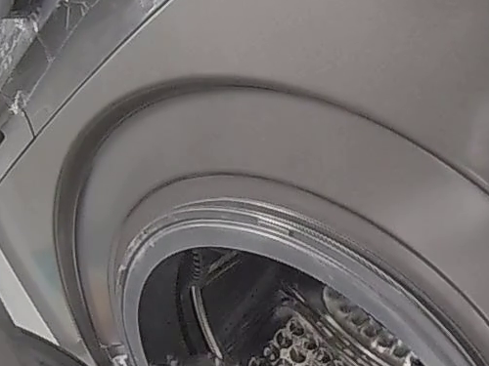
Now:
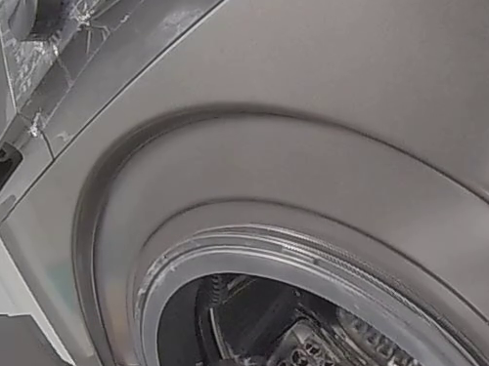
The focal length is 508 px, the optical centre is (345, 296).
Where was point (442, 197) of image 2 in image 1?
[413, 166]
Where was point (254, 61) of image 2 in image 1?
[229, 33]
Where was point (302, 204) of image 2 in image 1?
[277, 176]
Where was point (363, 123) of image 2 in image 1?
[334, 93]
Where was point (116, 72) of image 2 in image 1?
[95, 48]
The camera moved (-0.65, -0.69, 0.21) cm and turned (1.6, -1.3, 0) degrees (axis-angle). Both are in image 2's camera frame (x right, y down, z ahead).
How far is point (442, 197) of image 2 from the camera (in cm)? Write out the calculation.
Match in image 1: (413, 166)
Lens distortion: small
Without the rotation = (413, 166) rotated by (-1.6, 1.3, 0) degrees = (424, 181)
Parallax in x = 424 - 442 = -18 px
Pixels from centre = 424 - 345 = 79 px
Depth = (focal length * move right - pixels from centre * move ahead) / parallax = (508 * (-0.65) - 79 * 0.21) / (-18) = (-330.2 - 16.59) / (-18) = -346.79 / (-18) = 19.3 cm
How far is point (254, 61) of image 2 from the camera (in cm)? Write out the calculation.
Match in image 1: (229, 33)
Lens distortion: too large to triangulate
Depth by eye ≈ 19.4 cm
